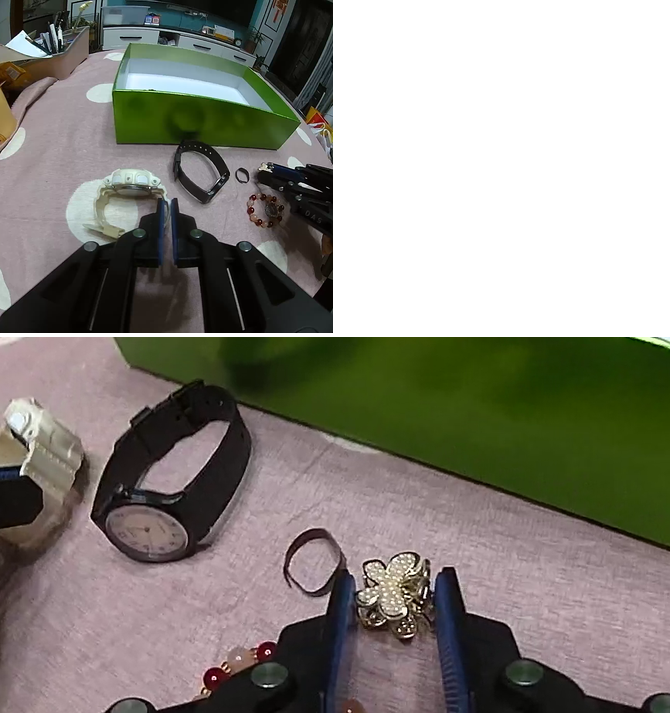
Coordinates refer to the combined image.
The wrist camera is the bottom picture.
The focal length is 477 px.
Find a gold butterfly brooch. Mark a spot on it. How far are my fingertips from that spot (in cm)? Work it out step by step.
Where the fingertips would meet: pixel (402, 593), depth ≈ 12.9 cm
Gold butterfly brooch: pixel (398, 595), depth ≈ 12.5 cm
Ahead = object depth − fingertip depth = 12.5 − 12.9 = -0.4 cm
Right of the fingertips ≈ -0.1 cm
Down from the fingertips ≈ -0.1 cm
Distance = √(ahead² + right² + down²) = √((-0.4)² + (-0.1)² + (-0.1)²) = 0.4 cm
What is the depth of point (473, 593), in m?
0.137
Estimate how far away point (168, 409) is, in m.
0.176
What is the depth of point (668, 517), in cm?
12.7
